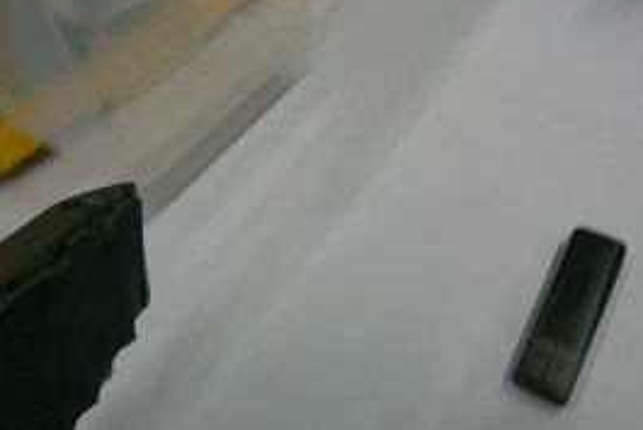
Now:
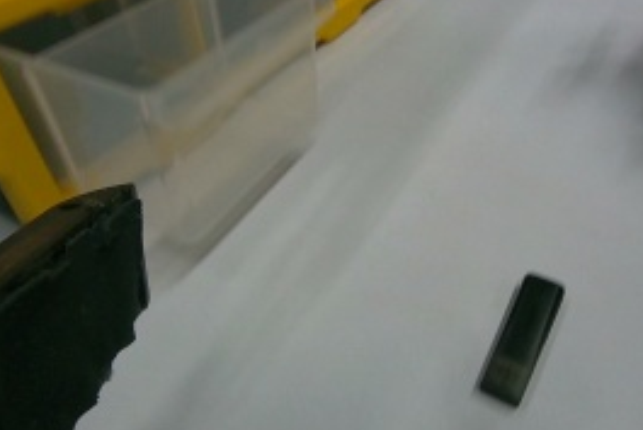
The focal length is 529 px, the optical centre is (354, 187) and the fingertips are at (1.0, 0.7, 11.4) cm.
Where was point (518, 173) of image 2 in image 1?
[560, 104]
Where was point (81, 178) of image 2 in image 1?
[14, 109]
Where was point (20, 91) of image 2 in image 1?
out of view
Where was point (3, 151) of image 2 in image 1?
out of view
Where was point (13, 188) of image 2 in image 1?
out of view
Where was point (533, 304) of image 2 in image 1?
[585, 268]
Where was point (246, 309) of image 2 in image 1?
[218, 268]
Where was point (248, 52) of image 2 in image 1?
out of view
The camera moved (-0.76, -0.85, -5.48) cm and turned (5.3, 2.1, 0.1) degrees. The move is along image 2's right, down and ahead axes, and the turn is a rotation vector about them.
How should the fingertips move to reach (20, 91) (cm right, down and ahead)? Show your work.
Same point in image 1: out of view, so can't triangulate
Estimated depth ≈ 22.3 cm
Right of the camera = (x − centre x) × depth / focal length = (20 − 354) × 22.3 / 529 = -14.1 cm
Down from the camera = (y − centre y) × depth / focal length = (91 − 187) × 22.3 / 529 = -4.0 cm
Offset = (right, down, depth) − fingertips = (-14.1, -4.0, 22.3) − (1.0, 0.7, 11.4) = (-15.1, -4.7, 10.9) cm
Between the fingers? no
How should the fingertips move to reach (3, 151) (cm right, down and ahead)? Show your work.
Same point in image 1: out of view, so can't triangulate
Estimated depth ≈ 22.5 cm
Right of the camera ≈ -15.1 cm
Down from the camera ≈ -1.5 cm
Offset = (right, down, depth) − fingertips = (-15.1, -1.5, 22.5) − (1.0, 0.7, 11.4) = (-16.1, -2.2, 11.1) cm
Between the fingers? no
